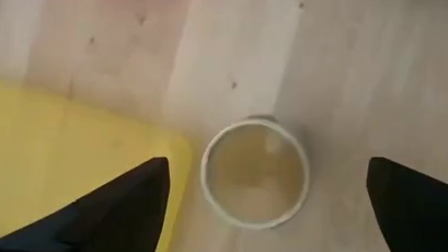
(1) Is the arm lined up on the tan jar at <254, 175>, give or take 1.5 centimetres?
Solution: nope
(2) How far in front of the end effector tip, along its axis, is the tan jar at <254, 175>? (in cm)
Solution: approximately 6.8 centimetres
